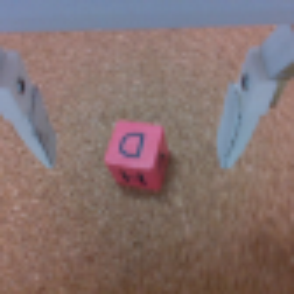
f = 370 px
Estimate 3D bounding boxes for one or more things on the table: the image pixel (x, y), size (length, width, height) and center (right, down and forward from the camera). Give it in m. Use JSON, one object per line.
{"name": "pink letter cube", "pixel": [138, 159], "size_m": [0.038, 0.036, 0.036], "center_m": [-0.006, 0.007, 0.265]}

